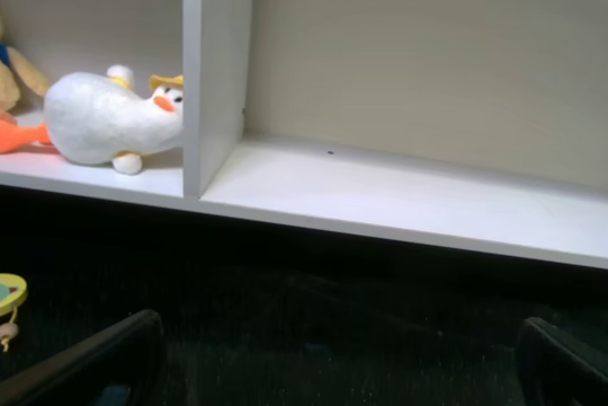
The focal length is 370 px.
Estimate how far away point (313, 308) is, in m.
0.341
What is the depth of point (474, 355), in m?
0.322
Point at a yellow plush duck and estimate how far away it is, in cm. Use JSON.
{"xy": [2, 60], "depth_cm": 37.6}
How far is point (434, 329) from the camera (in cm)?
34.3
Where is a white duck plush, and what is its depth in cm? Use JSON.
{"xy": [110, 125], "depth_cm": 30.4}
